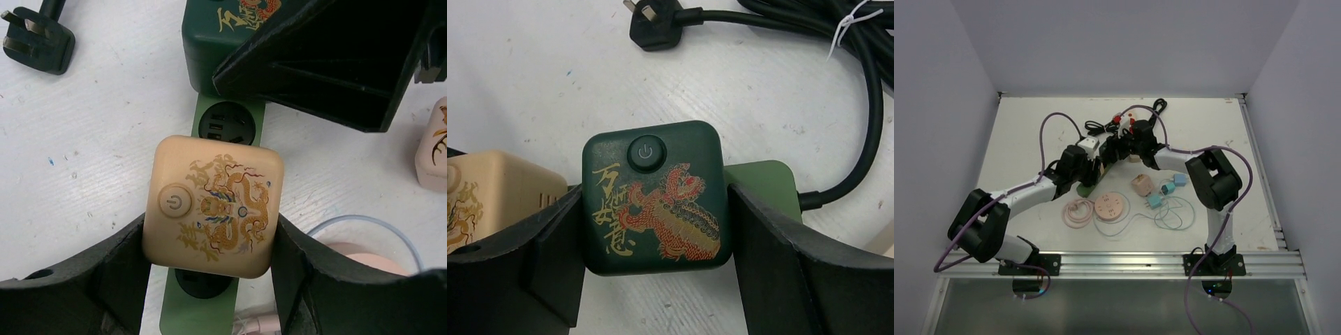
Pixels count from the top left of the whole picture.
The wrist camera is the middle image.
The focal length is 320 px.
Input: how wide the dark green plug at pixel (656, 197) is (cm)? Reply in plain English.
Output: The real width of the dark green plug at pixel (656, 197) is roughly 5.4 centimetres.
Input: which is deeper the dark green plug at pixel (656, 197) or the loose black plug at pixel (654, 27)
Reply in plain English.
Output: Measured from the camera, the farther of the dark green plug at pixel (656, 197) and the loose black plug at pixel (654, 27) is the loose black plug.
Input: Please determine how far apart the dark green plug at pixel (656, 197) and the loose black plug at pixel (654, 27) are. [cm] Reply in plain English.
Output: Between the dark green plug at pixel (656, 197) and the loose black plug at pixel (654, 27), the distance is 15.0 centimetres.
